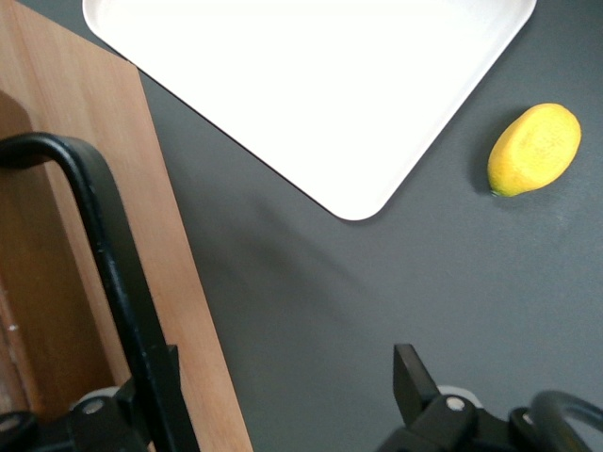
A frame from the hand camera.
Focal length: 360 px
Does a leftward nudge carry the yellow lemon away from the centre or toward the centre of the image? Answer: toward the centre
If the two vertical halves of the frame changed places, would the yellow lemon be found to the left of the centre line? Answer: yes
